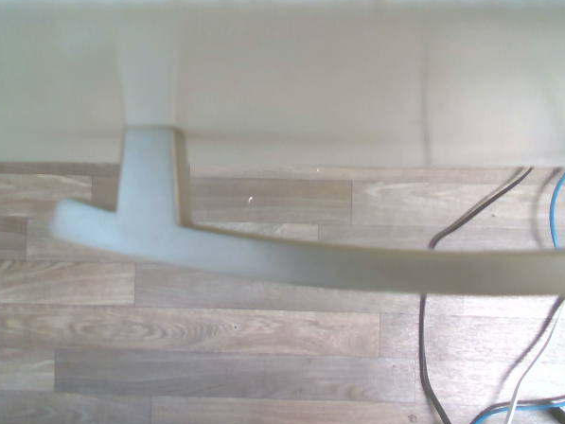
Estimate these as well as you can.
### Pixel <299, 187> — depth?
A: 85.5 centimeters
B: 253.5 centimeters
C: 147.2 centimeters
A

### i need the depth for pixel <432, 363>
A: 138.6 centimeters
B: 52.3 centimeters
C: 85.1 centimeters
C

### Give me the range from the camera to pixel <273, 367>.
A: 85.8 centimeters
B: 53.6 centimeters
A

